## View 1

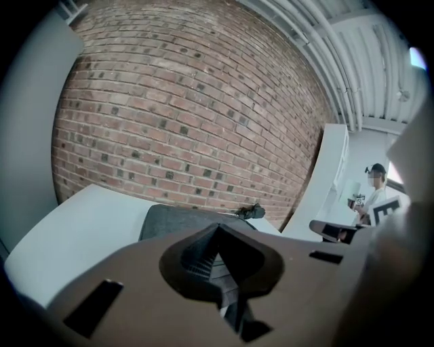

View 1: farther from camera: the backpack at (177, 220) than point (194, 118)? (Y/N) N
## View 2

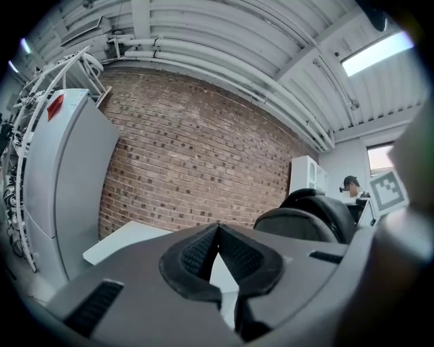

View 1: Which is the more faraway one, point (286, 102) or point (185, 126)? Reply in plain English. Between point (185, 126) and point (286, 102), the one that lies farther from the camera is point (286, 102).
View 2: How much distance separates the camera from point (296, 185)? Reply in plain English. Along the camera's viewing axis, point (296, 185) is 46.2 inches out.
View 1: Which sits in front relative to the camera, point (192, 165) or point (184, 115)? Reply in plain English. Comparing point (192, 165) and point (184, 115), the smaller distance from the camera belongs to point (184, 115).
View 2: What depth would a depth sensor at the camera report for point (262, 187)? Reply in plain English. From where the picture was taken, point (262, 187) is about 46.4 inches away.
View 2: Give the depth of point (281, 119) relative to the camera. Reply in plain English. Along the camera's viewing axis, point (281, 119) is 56.1 inches out.
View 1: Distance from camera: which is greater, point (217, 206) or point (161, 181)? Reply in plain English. Out of point (217, 206) and point (161, 181), the one further from the camera is point (217, 206).
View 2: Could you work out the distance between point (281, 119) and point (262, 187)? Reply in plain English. A straight line from point (281, 119) to point (262, 187) would be 48.5 inches long.
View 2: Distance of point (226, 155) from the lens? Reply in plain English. The photo places point (226, 155) at a depth of 42.2 inches.
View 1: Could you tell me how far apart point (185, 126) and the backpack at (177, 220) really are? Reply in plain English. In the real scene, point (185, 126) and the backpack at (177, 220) are separated by 16.1 inches, point to point.
